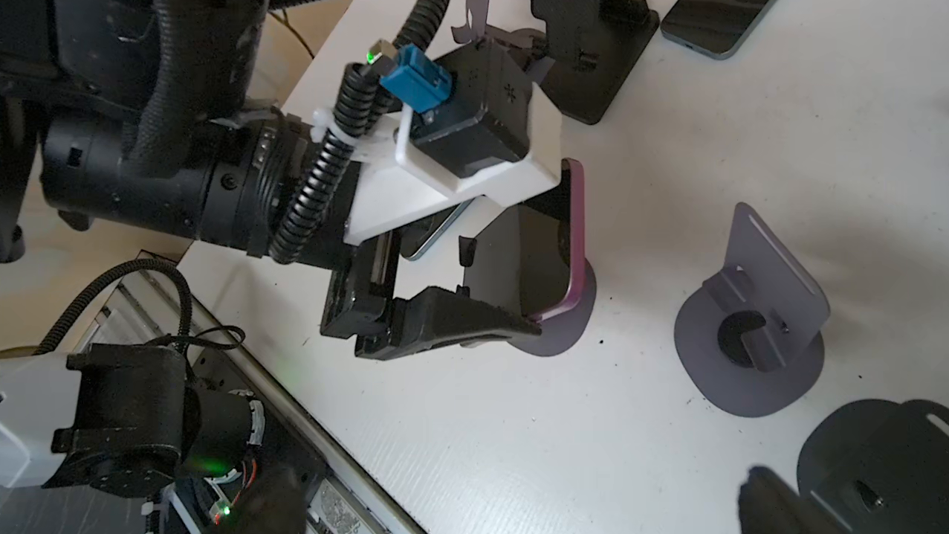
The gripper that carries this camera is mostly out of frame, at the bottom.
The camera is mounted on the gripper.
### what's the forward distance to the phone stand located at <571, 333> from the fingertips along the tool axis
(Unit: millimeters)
232 mm

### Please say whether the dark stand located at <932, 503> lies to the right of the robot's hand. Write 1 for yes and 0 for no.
1

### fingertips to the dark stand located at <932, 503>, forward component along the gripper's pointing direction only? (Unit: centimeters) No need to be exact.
7 cm

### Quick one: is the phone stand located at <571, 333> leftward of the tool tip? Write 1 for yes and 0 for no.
0

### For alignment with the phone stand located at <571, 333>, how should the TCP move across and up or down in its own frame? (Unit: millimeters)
40 mm to the right, 152 mm down

